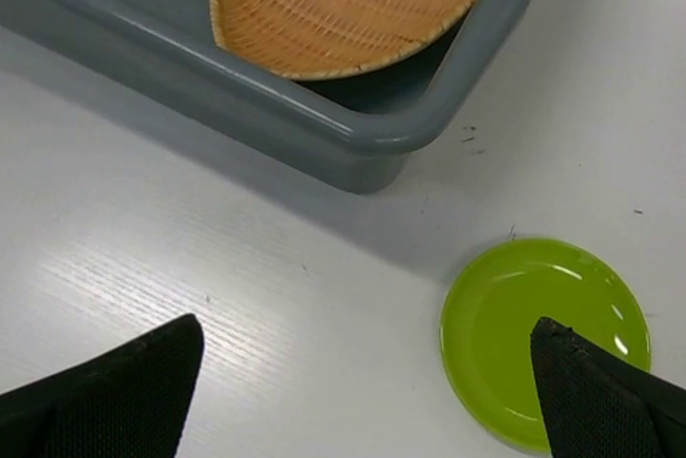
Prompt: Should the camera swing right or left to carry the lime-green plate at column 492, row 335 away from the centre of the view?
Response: left

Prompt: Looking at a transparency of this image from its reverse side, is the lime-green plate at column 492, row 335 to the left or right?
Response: left

